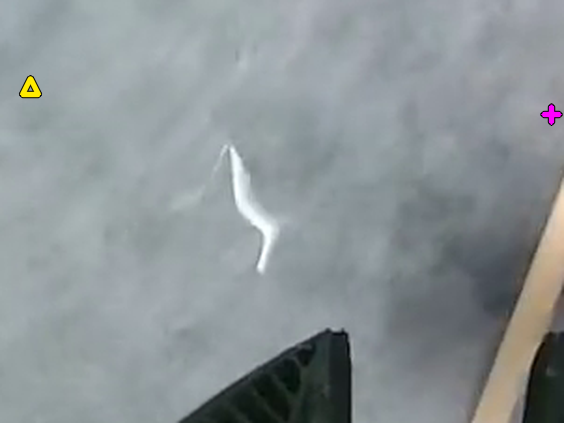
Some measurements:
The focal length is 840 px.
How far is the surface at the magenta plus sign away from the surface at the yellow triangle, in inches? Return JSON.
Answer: {"answer_in": 3.0}
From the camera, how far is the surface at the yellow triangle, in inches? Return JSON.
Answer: {"answer_in": 5.2}
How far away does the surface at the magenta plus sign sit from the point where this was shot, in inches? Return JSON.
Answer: {"answer_in": 4.9}
